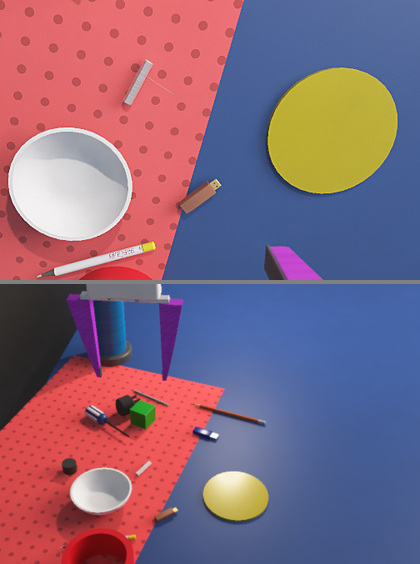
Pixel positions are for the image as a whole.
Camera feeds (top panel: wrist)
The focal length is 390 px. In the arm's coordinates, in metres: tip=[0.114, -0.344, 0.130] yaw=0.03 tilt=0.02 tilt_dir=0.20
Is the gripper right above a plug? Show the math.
Plug: pixel (199, 196)
Going straight down, the gripper lands at: (132, 109)
Error right in the picture ≈ 0.054 m
Error up in the picture ≈ -0.073 m
Picture right, in the arm's axes = (cos(yaw), sin(yaw)) = (cos(0.03), sin(0.03)) = (1.000, 0.030)
Picture up, in the arm's axes = (-sin(yaw), cos(yaw)) = (-0.030, 1.000)
Move = error right * picture right + error up * picture up = 0.054 * (1.000, 0.030) + (-0.073) * (-0.030, 1.000) = (0.056, -0.071) m
Target = tip + move = (0.114, -0.344) + (0.056, -0.071) = (0.170, -0.415) m
Distance to move = sqrt(0.056^2 + (-0.071)^2) = 0.090 m
Lined up (within 0.02 m)? 0.090 >= 0.02, so no
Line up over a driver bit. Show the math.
Driver bit: pixel (138, 81)
Going straight down, the gripper lands at: (132, 109)
Error right in the picture ≈ 0.005 m
Error up in the picture ≈ 0.023 m
Picture right, in the arm's axes = (cos(yaw), sin(yaw)) = (cos(0.03), sin(0.03)) = (1.000, 0.030)
Picture up, in the arm's axes = (-sin(yaw), cos(yaw)) = (-0.030, 1.000)
Move = error right * picture right + error up * picture up = 0.005 * (1.000, 0.030) + 0.023 * (-0.030, 1.000) = (0.004, 0.023) m
Target = tip + move = (0.114, -0.344) + (0.004, 0.023) = (0.118, -0.321) m
Distance to move = sqrt(0.004^2 + 0.023^2) = 0.023 m
Lined up already (within 0.02 m)? 0.023 >= 0.02, so no
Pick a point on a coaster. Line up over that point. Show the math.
Coaster: pixel (331, 130)
Going straight down, the gripper lands at: (132, 109)
Error right in the picture ≈ 0.159 m
Error up in the picture ≈ -0.020 m
Picture right, in the arm's axes = (cos(yaw), sin(yaw)) = (cos(0.03), sin(0.03)) = (1.000, 0.030)
Picture up, in the arm's axes = (-sin(yaw), cos(yaw)) = (-0.030, 1.000)
Move = error right * picture right + error up * picture up = 0.159 * (1.000, 0.030) + (-0.020) * (-0.030, 1.000) = (0.160, -0.015) m
Target = tip + move = (0.114, -0.344) + (0.160, -0.015) = (0.274, -0.359) m
Distance to move = sqrt(0.160^2 + (-0.015)^2) = 0.161 m
Lined up already (within 0.02 m)? 0.161 >= 0.02, so no
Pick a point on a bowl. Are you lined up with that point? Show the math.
Bowl: pixel (70, 183)
Going straight down, the gripper lands at: (132, 109)
Error right in the picture ≈ -0.053 m
Error up in the picture ≈ -0.060 m
Picture right, in the arm's axes = (cos(yaw), sin(yaw)) = (cos(0.03), sin(0.03)) = (1.000, 0.030)
Picture up, in the arm's axes = (-sin(yaw), cos(yaw)) = (-0.030, 1.000)
Move = error right * picture right + error up * picture up = -0.053 * (1.000, 0.030) + (-0.060) * (-0.030, 1.000) = (-0.051, -0.062) m
Target = tip + move = (0.114, -0.344) + (-0.051, -0.062) = (0.063, -0.406) m
Distance to move = sqrt((-0.051)^2 + (-0.062)^2) = 0.080 m
Lined up (within 0.02 m)? 0.080 >= 0.02, so no
